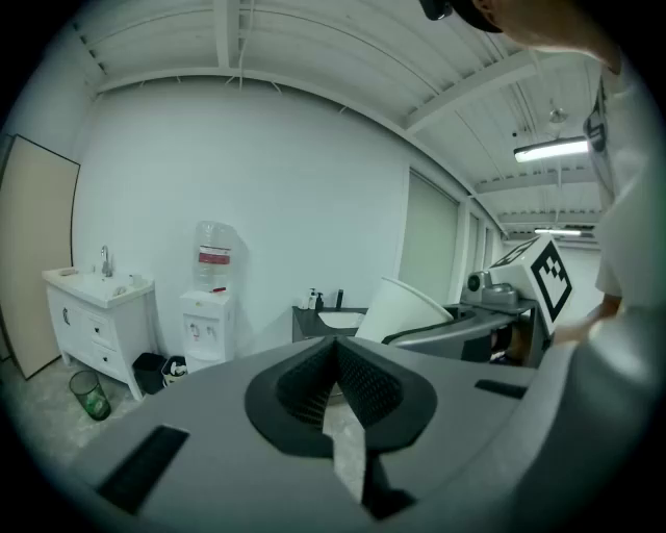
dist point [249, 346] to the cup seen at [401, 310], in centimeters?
I'd say 143.3 centimeters.
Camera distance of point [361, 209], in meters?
Point [361, 209] sits about 1.413 meters away.
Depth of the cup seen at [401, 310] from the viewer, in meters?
0.120 meters from the camera.
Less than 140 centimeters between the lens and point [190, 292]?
yes
